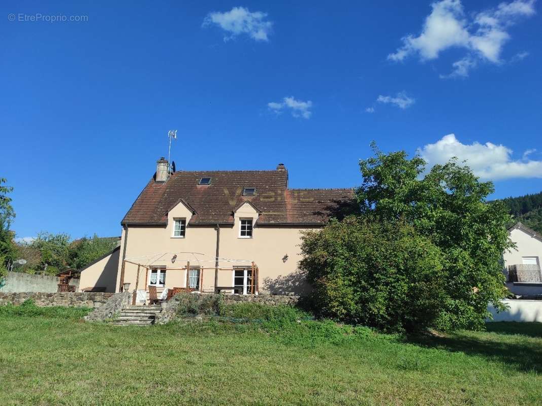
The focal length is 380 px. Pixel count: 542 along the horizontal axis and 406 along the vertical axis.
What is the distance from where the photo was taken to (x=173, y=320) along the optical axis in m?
16.1

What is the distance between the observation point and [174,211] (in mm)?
24562

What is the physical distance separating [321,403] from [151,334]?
8.88 metres

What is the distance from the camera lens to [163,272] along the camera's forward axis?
78.8ft

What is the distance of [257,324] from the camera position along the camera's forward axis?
15.6m

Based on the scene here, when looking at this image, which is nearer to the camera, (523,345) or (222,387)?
(222,387)

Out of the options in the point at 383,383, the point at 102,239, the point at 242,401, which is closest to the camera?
the point at 242,401

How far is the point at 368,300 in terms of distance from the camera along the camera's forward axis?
51.1 ft

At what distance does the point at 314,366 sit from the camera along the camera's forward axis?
9819 mm

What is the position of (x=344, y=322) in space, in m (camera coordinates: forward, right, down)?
(16.14, 3.15, 5.12)

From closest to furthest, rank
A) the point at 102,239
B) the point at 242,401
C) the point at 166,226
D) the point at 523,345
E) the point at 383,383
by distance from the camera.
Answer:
1. the point at 242,401
2. the point at 383,383
3. the point at 523,345
4. the point at 166,226
5. the point at 102,239

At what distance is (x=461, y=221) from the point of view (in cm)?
1783

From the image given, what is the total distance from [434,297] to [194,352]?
925cm

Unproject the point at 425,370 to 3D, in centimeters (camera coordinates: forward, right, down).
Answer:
(974, 399, 434)

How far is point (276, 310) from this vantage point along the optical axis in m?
16.8

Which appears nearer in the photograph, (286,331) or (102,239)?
(286,331)

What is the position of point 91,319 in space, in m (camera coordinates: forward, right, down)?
(16.26, -7.73, 5.03)

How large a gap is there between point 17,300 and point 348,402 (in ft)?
64.7

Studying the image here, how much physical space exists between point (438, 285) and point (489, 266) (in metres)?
4.60

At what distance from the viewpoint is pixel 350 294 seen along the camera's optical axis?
619 inches

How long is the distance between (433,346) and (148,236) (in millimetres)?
17638

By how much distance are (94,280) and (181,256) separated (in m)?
7.36

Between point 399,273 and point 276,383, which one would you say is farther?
point 399,273
